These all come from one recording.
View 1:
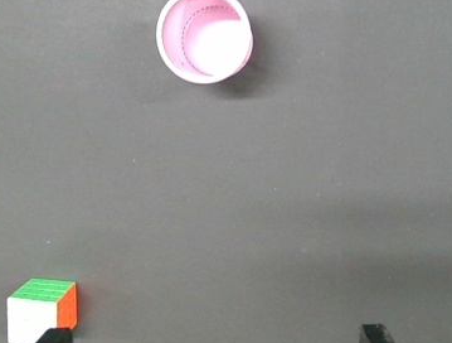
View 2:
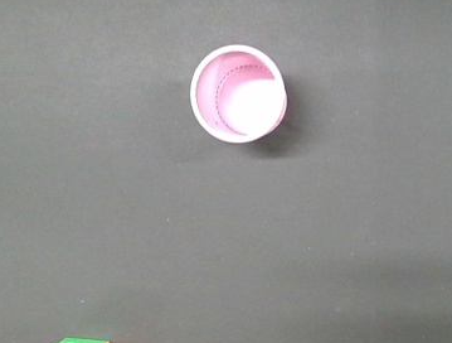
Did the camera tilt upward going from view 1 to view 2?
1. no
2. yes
2.
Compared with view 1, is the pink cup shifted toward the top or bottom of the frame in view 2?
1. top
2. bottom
2.
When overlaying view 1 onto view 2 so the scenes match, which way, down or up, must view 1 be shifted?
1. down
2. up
1.
